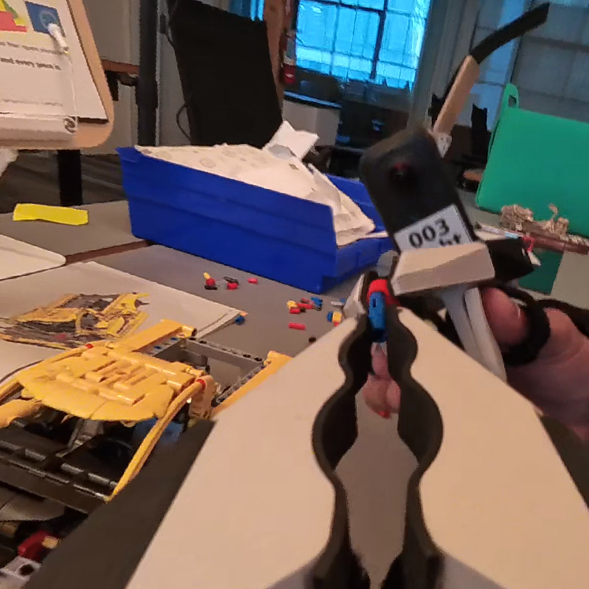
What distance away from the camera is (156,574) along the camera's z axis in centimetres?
6.8

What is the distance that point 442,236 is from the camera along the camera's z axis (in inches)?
11.92

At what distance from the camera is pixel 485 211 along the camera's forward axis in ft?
4.781

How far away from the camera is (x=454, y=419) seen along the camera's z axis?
0.089m

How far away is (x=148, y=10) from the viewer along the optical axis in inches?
33.13

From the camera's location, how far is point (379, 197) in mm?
308

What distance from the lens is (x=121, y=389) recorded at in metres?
0.257

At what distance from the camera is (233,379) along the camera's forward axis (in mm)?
404

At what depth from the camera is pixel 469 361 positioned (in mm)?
106
